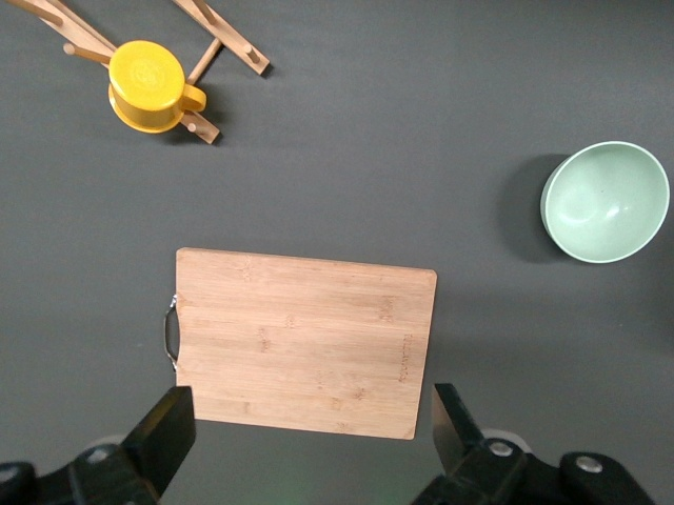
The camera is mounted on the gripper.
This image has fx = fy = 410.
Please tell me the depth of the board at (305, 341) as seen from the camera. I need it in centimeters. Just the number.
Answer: 53.4
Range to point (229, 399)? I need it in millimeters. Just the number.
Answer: 556
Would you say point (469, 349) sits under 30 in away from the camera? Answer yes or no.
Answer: Yes
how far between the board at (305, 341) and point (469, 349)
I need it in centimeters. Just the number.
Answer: 21.8
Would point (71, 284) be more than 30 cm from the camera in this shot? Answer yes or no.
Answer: Yes
